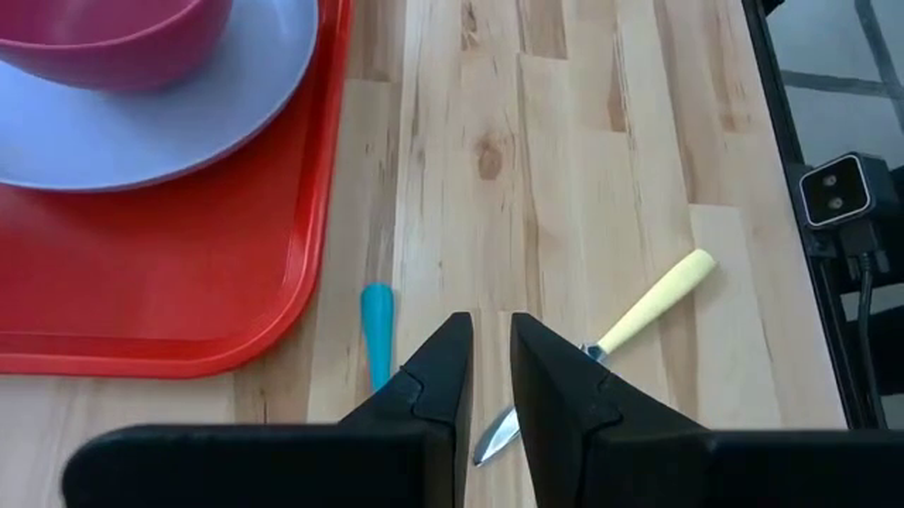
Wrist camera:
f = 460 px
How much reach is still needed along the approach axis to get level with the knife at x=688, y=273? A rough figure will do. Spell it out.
one hundred ninety-three millimetres
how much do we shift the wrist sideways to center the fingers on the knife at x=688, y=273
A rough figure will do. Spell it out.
right one hundred forty-nine millimetres
